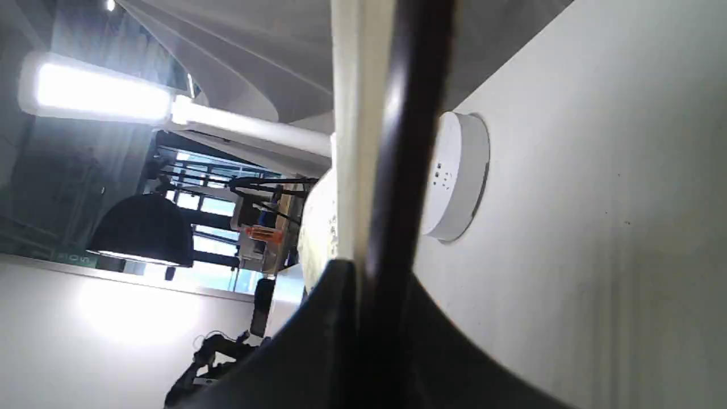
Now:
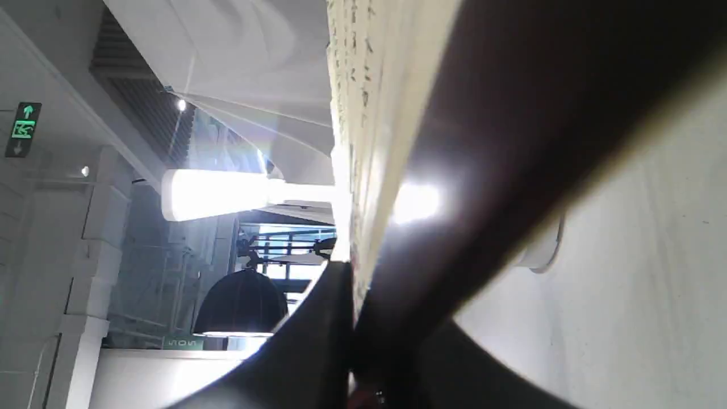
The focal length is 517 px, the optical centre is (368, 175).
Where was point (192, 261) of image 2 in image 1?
[97, 175]
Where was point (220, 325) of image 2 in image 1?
[118, 245]
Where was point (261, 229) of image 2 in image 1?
[179, 156]
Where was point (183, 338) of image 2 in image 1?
[76, 253]
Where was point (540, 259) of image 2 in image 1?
[449, 233]
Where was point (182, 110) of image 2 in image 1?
[110, 10]
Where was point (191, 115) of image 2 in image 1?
[119, 17]
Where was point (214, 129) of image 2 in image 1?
[144, 40]
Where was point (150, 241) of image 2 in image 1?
[53, 145]
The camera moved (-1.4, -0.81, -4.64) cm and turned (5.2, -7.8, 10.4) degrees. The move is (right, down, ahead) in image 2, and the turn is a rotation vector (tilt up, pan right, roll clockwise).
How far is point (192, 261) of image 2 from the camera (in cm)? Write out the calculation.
Same point in image 1: (97, 175)
Lens distortion: small
Without the rotation = (97, 175) rotated by (-5.2, 7.8, -10.4) degrees = (187, 261)
Disparity in x = 187 - 192 = -5 px, too small to triangulate
Depth ≈ 523.6 cm
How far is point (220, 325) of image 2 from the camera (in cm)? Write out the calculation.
Same point in image 1: (118, 245)
Lens distortion: small
Without the rotation = (118, 245) rotated by (-5.2, 7.8, -10.4) degrees = (216, 325)
Disparity in x = 216 - 220 = -4 px, too small to triangulate
Depth ≈ 351.8 cm
